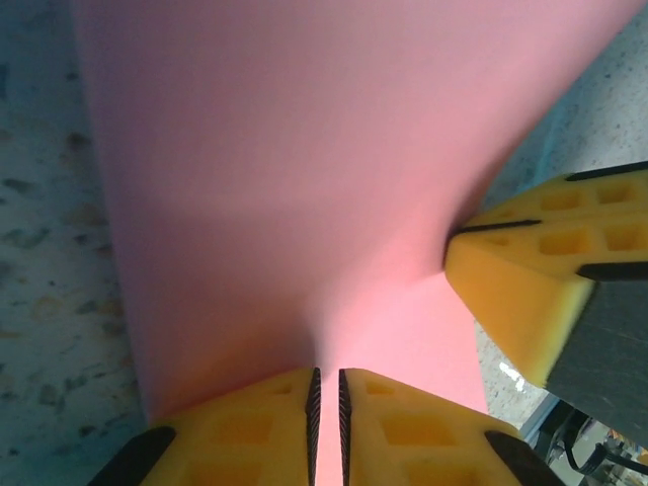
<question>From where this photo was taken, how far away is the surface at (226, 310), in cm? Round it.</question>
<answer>7 cm.</answer>
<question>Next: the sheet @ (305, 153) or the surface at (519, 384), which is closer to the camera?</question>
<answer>The sheet @ (305, 153).</answer>
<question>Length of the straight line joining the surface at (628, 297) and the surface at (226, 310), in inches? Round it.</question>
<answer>3 in.</answer>
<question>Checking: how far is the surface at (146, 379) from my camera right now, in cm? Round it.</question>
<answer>7 cm.</answer>
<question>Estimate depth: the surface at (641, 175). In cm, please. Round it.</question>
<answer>10 cm.</answer>
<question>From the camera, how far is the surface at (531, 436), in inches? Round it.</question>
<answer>12 in.</answer>
